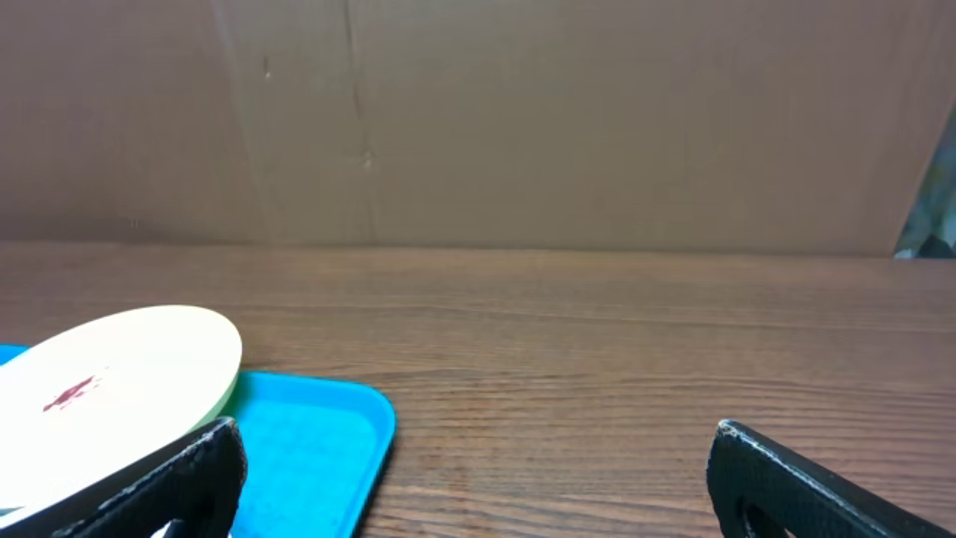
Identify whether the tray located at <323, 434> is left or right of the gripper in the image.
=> left
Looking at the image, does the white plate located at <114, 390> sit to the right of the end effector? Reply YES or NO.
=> NO
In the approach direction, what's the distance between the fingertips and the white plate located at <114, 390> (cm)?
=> 22.3 cm
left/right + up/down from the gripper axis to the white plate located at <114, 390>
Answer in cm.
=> left 27.8 cm; down 16.9 cm
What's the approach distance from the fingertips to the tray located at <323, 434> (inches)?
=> 7.4 in
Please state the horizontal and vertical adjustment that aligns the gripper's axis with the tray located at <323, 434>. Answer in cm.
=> left 10.7 cm; down 17.7 cm
